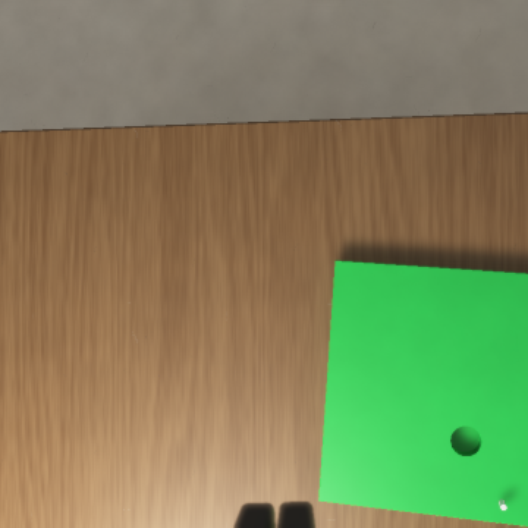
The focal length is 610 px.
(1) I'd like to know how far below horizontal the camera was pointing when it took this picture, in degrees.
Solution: 76
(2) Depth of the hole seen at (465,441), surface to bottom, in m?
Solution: 0.011
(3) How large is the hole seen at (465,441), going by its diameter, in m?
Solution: 0.023
